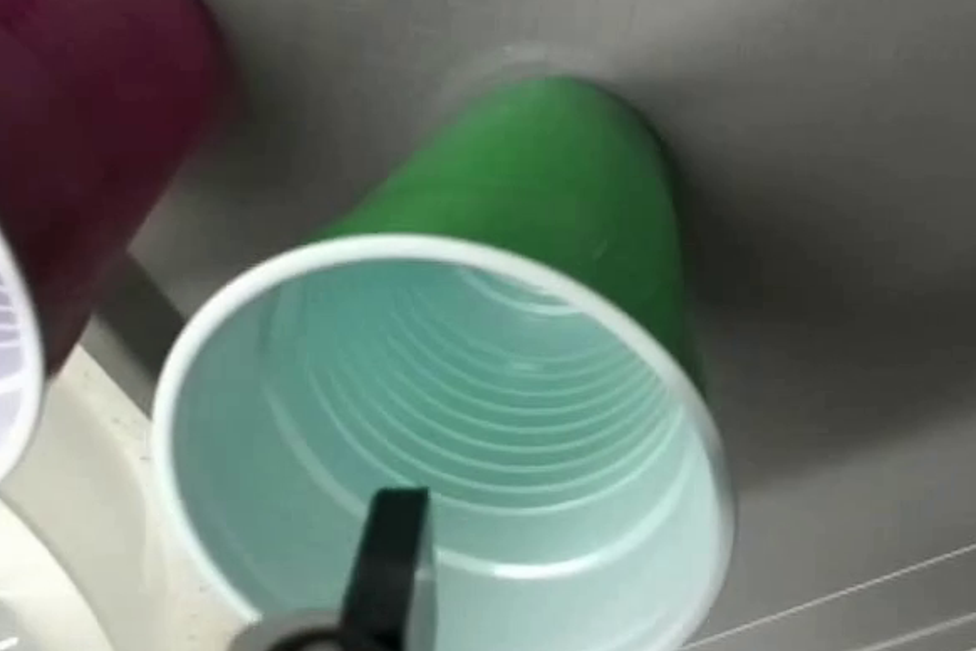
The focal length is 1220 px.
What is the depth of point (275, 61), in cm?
28.3
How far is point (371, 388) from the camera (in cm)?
24.2
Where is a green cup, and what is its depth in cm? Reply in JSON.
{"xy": [450, 353], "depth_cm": 26.5}
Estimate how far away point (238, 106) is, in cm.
29.1
